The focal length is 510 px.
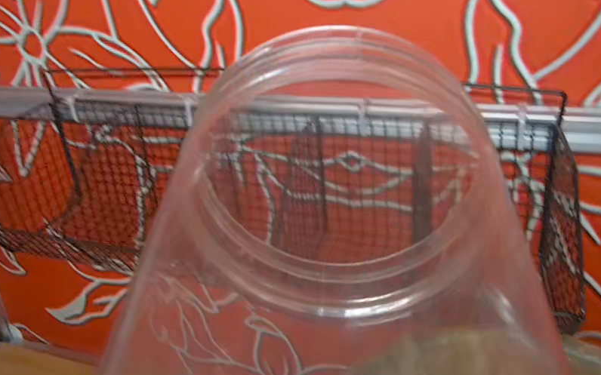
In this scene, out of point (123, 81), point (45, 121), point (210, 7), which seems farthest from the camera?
point (45, 121)

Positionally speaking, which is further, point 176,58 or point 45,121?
point 45,121

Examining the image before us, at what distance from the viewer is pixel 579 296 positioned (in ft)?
1.490

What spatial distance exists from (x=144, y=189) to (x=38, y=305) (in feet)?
1.120

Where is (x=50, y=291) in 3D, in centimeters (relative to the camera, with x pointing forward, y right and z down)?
(83.1, -39.1, 14.9)

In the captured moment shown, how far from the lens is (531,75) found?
0.439 metres

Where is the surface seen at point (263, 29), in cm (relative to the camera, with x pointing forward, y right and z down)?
(51.2, -3.8, -15.3)

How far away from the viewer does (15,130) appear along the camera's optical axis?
2.314 feet

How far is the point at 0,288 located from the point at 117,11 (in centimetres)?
53.7

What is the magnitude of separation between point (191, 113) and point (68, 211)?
28.8cm

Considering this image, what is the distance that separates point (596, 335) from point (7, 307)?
87.5 cm

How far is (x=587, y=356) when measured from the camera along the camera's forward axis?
0.342 m

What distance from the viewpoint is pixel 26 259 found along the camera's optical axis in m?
0.820

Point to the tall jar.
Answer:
(344,253)

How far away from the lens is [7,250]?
82.6 cm

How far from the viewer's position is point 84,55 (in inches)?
24.01

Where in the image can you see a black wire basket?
(84,204)

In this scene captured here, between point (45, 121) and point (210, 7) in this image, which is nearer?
point (210, 7)

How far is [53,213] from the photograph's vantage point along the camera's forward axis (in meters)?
0.745
